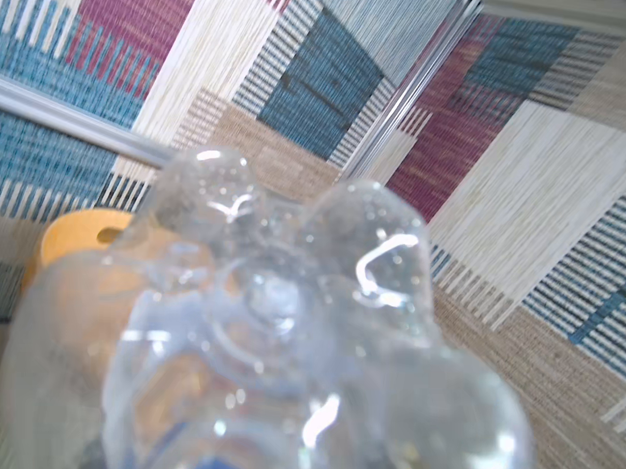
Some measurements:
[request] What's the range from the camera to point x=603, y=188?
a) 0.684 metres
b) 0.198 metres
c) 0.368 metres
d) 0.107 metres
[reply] a
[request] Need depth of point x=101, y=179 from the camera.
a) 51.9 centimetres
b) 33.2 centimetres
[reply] a
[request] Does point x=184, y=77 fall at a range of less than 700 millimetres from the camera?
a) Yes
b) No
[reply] a
